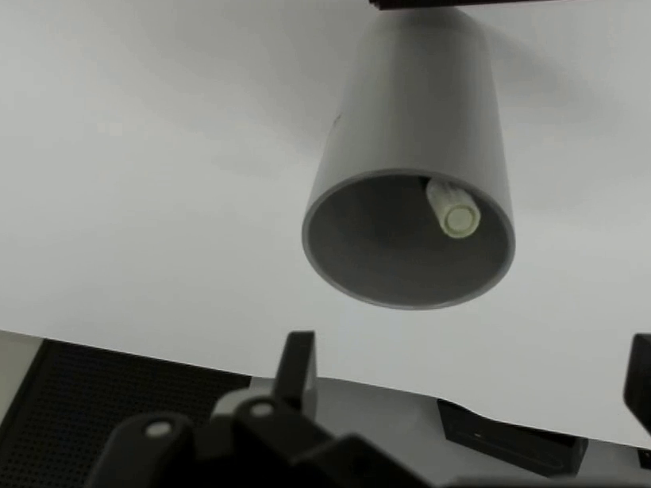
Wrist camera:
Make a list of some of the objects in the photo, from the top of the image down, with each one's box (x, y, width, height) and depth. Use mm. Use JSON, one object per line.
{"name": "gray cup", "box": [302, 8, 212, 301], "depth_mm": 227}
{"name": "black plastic part", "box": [437, 399, 151, 78], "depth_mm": 836}

